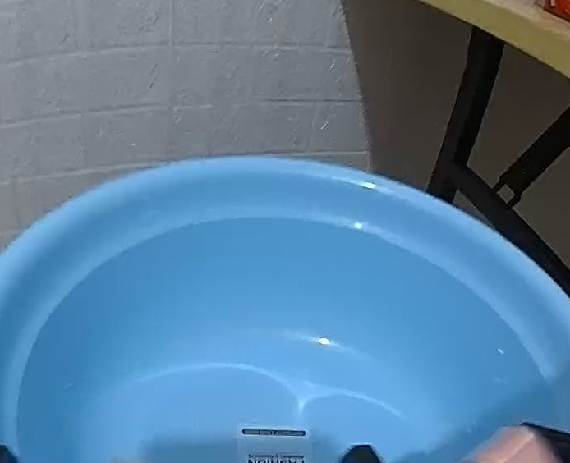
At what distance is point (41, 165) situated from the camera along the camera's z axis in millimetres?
556

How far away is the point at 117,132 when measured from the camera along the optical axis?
575mm

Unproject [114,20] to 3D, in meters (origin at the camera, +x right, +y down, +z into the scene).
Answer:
(-0.172, -0.236, 0.497)

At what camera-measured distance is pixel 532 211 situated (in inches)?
21.97

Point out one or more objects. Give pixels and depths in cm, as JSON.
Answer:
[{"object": "side counter", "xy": [549, 32], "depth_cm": 29.9}]

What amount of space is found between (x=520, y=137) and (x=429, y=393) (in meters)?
0.443

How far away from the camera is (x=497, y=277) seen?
23.6 centimetres

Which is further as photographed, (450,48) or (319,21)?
(450,48)

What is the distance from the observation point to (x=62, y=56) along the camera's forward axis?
1.623 ft

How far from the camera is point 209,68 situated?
22.61 inches

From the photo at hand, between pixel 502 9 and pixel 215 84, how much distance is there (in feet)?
1.162

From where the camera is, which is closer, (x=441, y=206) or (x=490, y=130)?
(x=441, y=206)

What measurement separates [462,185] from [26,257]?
55.7 cm

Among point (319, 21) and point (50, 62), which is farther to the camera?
point (319, 21)

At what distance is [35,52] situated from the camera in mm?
479

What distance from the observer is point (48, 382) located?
0.561 ft

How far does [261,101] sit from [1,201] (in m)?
0.349

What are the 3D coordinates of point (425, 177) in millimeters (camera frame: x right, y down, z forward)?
(228, -91, 800)
